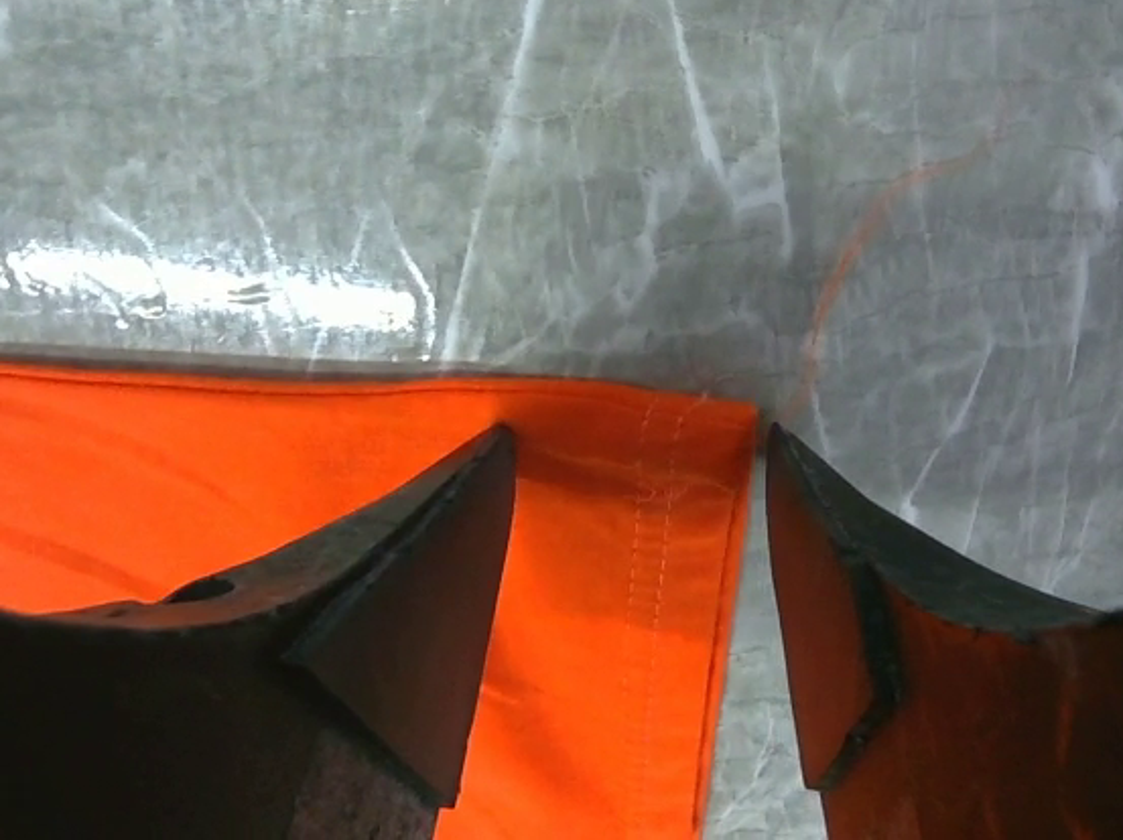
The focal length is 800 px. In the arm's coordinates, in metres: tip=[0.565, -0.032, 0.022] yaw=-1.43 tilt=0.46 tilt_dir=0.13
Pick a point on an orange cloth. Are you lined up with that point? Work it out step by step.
Orange cloth: pixel (147, 483)
Going straight down, the gripper lands at: (637, 441)
Error right in the picture: about -0.096 m
Error up in the picture: about -0.009 m
Picture right, in the arm's axes = (cos(yaw), sin(yaw)) = (cos(-1.43), sin(-1.43)) = (0.140, -0.990)
Picture up, in the arm's axes = (-sin(yaw), cos(yaw)) = (0.990, 0.140)
Move = error right * picture right + error up * picture up = -0.096 * (0.140, -0.990) + (-0.009) * (0.990, 0.140) = (-0.022, 0.094) m
Target = tip + move = (0.565, -0.032) + (-0.022, 0.094) = (0.543, 0.062) m
Length of the move = sqrt((-0.022)^2 + 0.094^2) = 0.097 m
Lined up (within 0.02 m)? 0.097 >= 0.02, so no
